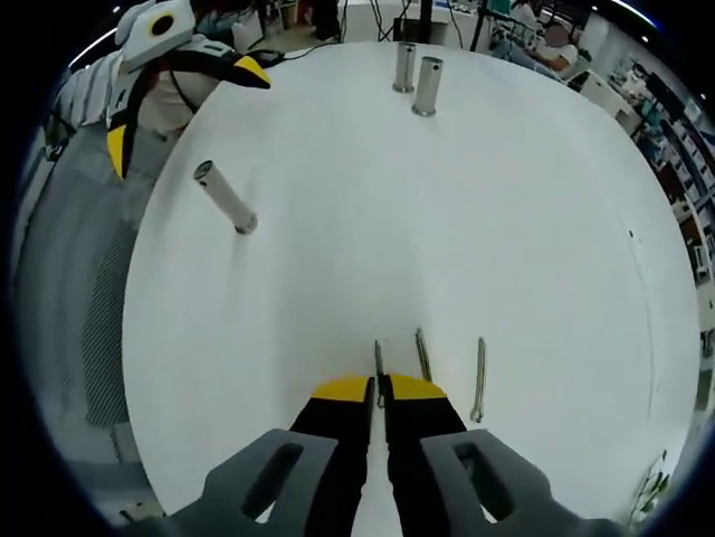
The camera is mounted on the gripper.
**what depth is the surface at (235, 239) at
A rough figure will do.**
Approximately 6 inches

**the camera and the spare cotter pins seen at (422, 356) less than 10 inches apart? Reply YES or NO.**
YES

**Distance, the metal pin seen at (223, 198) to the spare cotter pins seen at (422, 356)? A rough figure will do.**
Approximately 6 inches

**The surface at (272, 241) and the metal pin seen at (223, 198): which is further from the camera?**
The surface at (272, 241)

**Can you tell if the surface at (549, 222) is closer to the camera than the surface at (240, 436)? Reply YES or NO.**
NO

